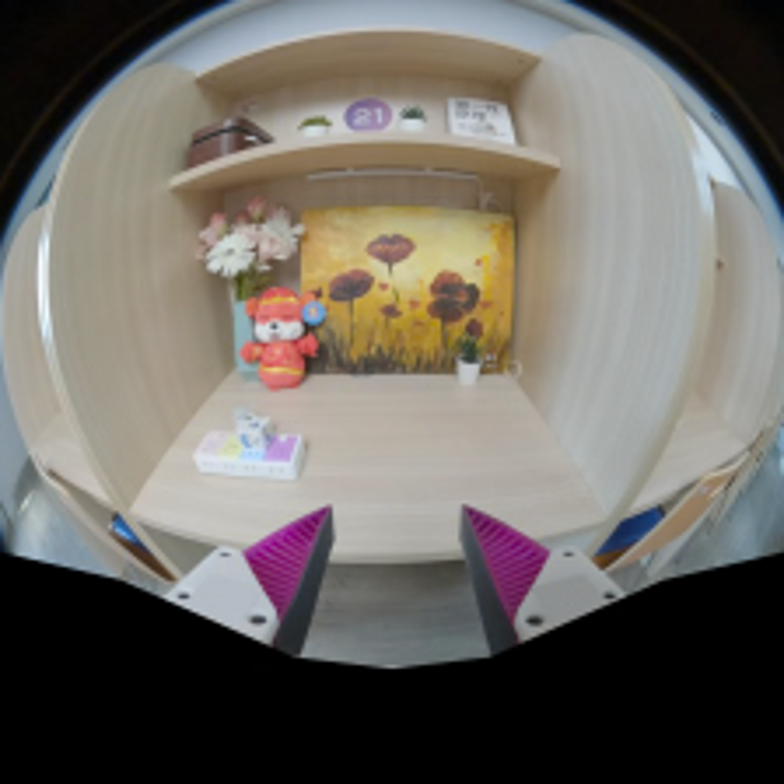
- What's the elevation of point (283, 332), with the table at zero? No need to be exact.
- It's 139 mm up.
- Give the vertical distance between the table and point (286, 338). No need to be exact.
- Its height is 122 mm.
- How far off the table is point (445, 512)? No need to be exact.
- It's 0 mm up.
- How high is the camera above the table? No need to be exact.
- The camera is at 336 mm.
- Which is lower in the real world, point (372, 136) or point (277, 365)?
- Point (277, 365) is lower.
